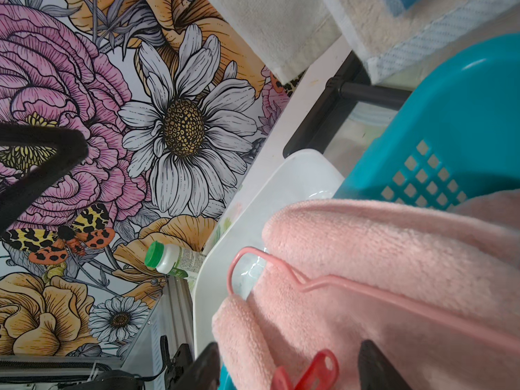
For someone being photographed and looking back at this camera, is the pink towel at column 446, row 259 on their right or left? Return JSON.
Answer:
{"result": "left"}
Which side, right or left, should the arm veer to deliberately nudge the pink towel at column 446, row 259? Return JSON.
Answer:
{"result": "right"}
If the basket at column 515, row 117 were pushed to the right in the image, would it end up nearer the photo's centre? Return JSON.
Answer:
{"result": "no"}
